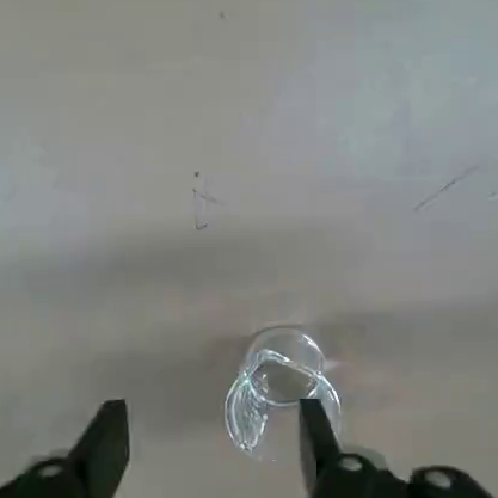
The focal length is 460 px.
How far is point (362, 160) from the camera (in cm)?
23.4
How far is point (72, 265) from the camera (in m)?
0.258
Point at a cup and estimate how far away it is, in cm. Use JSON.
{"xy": [276, 391], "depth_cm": 25.6}
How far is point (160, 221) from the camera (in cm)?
24.9
